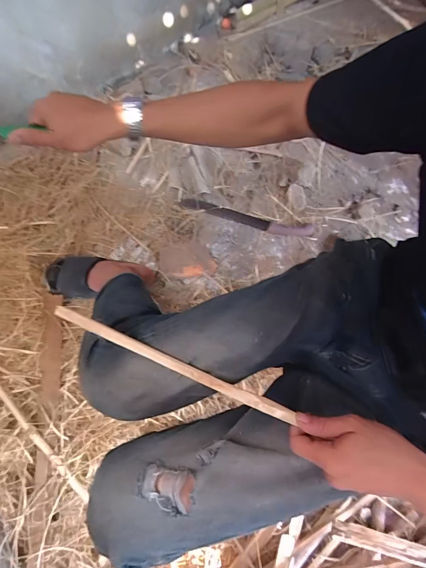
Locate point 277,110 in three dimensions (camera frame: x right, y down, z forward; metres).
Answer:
(0.086, -0.231, 0.408)

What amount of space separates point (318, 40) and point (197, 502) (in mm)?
1394

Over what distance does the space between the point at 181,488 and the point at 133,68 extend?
1.263 m

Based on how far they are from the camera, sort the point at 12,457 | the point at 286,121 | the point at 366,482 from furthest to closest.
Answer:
1. the point at 12,457
2. the point at 286,121
3. the point at 366,482

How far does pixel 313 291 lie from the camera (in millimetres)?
442

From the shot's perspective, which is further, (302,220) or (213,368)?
(302,220)

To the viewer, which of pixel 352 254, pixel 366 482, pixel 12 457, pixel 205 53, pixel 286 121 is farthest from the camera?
pixel 205 53

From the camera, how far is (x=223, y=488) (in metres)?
0.343

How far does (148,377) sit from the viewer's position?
1.241 feet

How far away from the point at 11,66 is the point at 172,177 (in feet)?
1.747

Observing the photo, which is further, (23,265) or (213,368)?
(23,265)

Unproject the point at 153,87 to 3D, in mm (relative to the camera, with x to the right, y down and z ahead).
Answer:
(-209, -691, 1067)

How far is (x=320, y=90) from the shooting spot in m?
0.364

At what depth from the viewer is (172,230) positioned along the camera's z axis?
911mm

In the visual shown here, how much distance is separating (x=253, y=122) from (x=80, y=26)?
2.762ft

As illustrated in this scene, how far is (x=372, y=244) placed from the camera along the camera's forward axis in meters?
0.498

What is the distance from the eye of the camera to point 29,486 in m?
0.740

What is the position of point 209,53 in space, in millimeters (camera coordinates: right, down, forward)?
(-12, -818, 1075)

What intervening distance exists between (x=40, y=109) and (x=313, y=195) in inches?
29.50

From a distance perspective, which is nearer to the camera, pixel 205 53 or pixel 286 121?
pixel 286 121

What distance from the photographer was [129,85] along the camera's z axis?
103.3 centimetres

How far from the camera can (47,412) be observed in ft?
2.549

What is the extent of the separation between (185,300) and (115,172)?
0.469 metres
